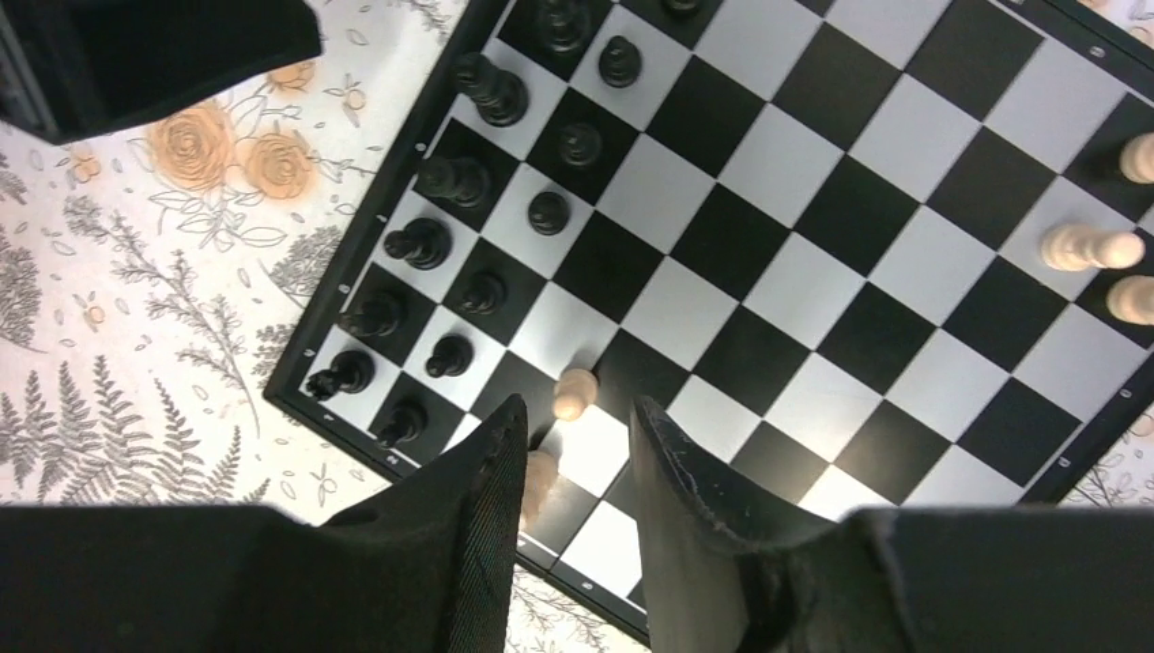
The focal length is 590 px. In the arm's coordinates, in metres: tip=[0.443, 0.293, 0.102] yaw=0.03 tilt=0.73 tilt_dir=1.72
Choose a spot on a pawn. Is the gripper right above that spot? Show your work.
Pawn: at (1079, 245)
Spot straight below the gripper: (604, 350)
Gap right in the picture ~ 0.156 m
Gap up in the picture ~ 0.038 m
Picture right, in the arm's axes = (cos(yaw), sin(yaw)) = (cos(0.03), sin(0.03)) = (1.000, 0.030)
Picture up, in the arm's axes = (-sin(yaw), cos(yaw)) = (-0.030, 1.000)
Move = gap right * picture right + gap up * picture up = 0.156 * (1.000, 0.030) + 0.038 * (-0.030, 1.000) = (0.155, 0.043) m
Goal = tip + move = (0.443, 0.293) + (0.155, 0.043) = (0.598, 0.336) m
Distance to move = sqrt(0.155**2 + 0.043**2) = 0.161 m
Lined up (within 0.02 m)? 0.161 >= 0.02, so no
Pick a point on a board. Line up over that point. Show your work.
Board: at (791, 279)
Spot straight below the gripper: (604, 350)
Gap right in the picture ~ 0.069 m
Gap up in the picture ~ 0.027 m
Picture right, in the arm's axes = (cos(yaw), sin(yaw)) = (cos(0.03), sin(0.03)) = (1.000, 0.030)
Picture up, in the arm's axes = (-sin(yaw), cos(yaw)) = (-0.030, 1.000)
Move = gap right * picture right + gap up * picture up = 0.069 * (1.000, 0.030) + 0.027 * (-0.030, 1.000) = (0.068, 0.029) m
Goal = tip + move = (0.443, 0.293) + (0.068, 0.029) = (0.511, 0.322) m
Distance to move = sqrt(0.068**2 + 0.029**2) = 0.074 m
Lined up before the move (within 0.02 m)? 0.074 >= 0.02, so no
